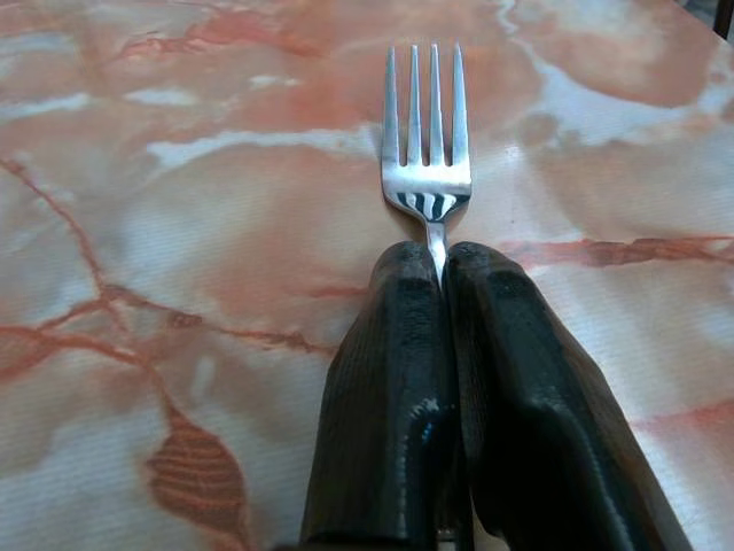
* **the silver fork near <427, 179> distance from viewpoint:** 13 cm
* **real distance the spot at <379, 48> to the silver fork near <427, 179>:** 7 cm
* **sensor-to-spot at <622, 370> distance:** 9 cm
* **deeper object, the spot at <279, 72> vs the spot at <309, 210>:** the spot at <279, 72>
* **direct distance the spot at <309, 210>–the spot at <18, 125>:** 10 cm
* **camera range to the spot at <172, 248>:** 12 cm
